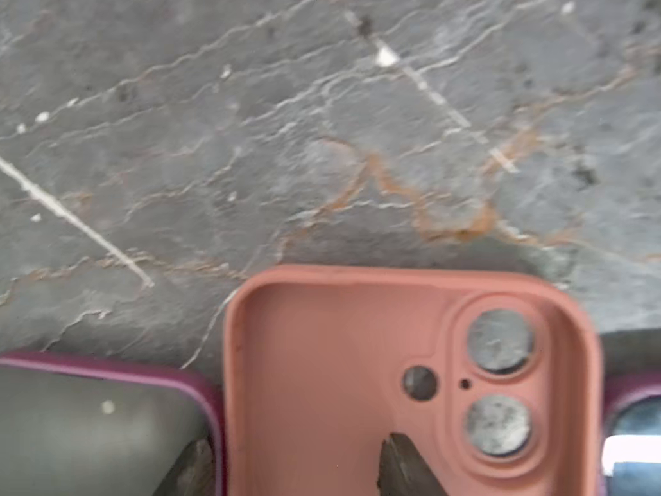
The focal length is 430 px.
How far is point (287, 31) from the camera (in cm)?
10.0
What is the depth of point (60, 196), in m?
0.116
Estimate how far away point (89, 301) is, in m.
0.116
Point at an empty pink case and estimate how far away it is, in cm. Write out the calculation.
Position in the image: (349, 338)
Edges: (225, 447), (599, 447)
Apparent span = 599 − 225 = 374 px
Actual span ≈ 7.9 cm
Distance from the camera = focal length × actual span ÷ apparent span = 430 × 7.9 ÷ 374 = 9.1 cm
